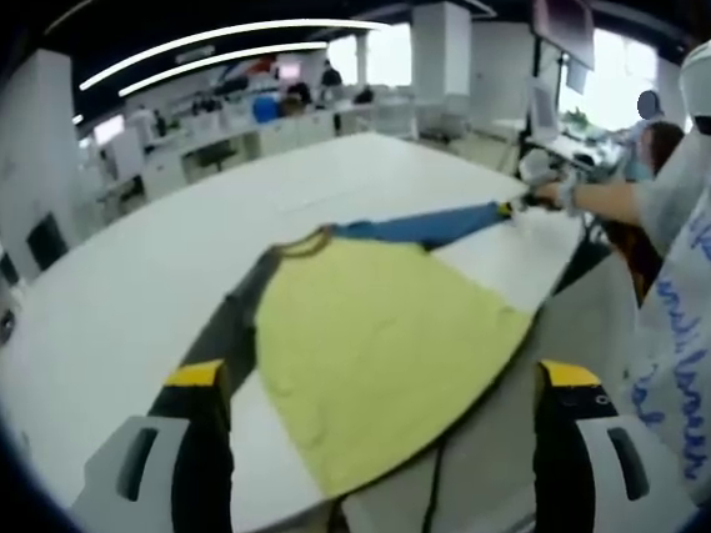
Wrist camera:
The estimated depth of the surface at <407, 130> from the camera is 2392 mm.
The surface at <264, 215> sits 666 mm from the camera.
Relative to the camera, the surface at <399, 151> is deeper than the surface at <465, 308> by 655 mm.
Taking the surface at <414, 246> as the reference, the surface at <224, 78> is farther away by 3899 mm.
The surface at <599, 232> appears at a camera distance of 502 mm.
